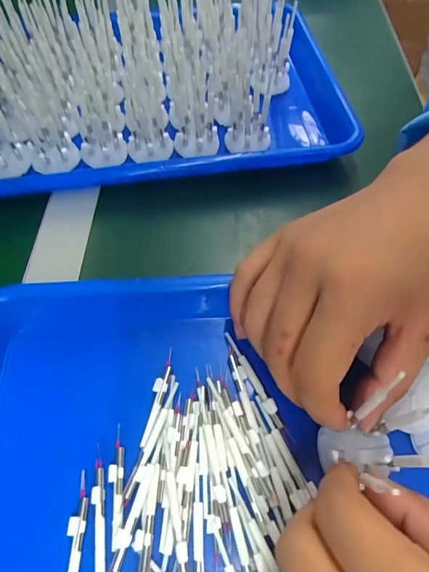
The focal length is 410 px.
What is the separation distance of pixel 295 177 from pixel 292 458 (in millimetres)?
227

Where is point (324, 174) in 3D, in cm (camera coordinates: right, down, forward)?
(9.5, -9.6, 34.7)

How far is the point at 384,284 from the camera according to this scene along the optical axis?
0.18 meters

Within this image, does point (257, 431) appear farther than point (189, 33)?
No

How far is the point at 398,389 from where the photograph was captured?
0.675 feet

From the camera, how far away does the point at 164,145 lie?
0.34 metres

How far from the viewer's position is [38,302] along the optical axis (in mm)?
252

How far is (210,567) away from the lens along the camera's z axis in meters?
0.20

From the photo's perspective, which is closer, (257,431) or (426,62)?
(257,431)

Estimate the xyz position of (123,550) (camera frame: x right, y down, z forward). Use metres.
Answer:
(-0.044, 0.126, 0.196)

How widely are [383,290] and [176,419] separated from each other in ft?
0.44

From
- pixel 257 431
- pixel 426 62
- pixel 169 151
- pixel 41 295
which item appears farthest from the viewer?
pixel 426 62

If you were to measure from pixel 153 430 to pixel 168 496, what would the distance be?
0.04 m

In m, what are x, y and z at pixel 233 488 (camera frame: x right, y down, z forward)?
(0.010, 0.105, 0.213)

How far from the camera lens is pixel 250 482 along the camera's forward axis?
213mm

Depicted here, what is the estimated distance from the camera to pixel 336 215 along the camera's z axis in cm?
21.4

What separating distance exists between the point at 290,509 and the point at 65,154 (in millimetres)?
297

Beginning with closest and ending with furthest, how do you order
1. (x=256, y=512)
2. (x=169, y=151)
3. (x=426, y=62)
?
(x=256, y=512), (x=169, y=151), (x=426, y=62)

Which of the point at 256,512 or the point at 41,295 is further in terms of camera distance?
the point at 41,295

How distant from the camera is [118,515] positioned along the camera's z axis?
20.5cm

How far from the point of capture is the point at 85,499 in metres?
0.21

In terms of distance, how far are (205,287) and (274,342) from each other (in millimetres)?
68

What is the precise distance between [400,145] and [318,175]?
0.07 m
